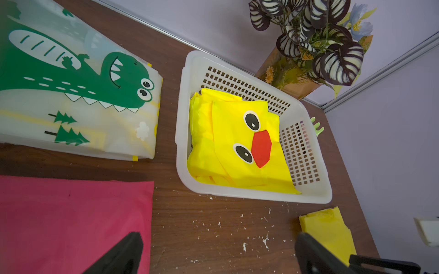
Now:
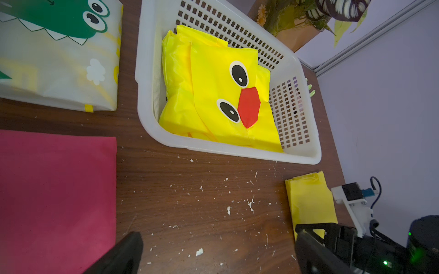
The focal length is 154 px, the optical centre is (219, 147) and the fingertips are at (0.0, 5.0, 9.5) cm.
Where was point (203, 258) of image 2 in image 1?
out of view
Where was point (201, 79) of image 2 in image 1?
[220, 128]
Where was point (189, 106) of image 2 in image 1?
[211, 153]
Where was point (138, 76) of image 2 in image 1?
[178, 139]
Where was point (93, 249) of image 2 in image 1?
out of view
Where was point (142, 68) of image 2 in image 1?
[180, 132]
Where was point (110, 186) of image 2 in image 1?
[147, 223]
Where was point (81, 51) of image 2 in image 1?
[134, 117]
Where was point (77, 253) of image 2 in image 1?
out of view
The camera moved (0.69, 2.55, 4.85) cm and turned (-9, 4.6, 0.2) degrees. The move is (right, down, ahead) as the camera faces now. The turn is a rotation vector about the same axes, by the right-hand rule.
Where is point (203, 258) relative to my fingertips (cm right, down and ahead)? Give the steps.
Match in image 1: out of view, so can't triangulate
Depth ≈ 24.8 cm
Right of the camera ≈ -2.7 cm
Down from the camera ≈ 16.6 cm
Offset = (right, down, depth) - fingertips = (-2.7, 16.6, 24.8) - (0.0, 5.0, 9.5) = (-2.7, 11.6, 15.3) cm
Is that point where the fingertips would close? no
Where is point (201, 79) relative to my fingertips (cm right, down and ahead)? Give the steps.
Match in image 1: (220, 128)
Lens distortion: small, but non-square pixels can throw off triangulation
Depth ≈ 28.7 cm
Right of the camera ≈ -3.4 cm
Down from the camera ≈ -11.9 cm
Offset = (right, down, depth) - fingertips = (-3.4, -11.9, 28.7) - (0.0, 5.0, 9.5) = (-3.4, -16.9, 19.2) cm
Is that point where the fingertips would close? no
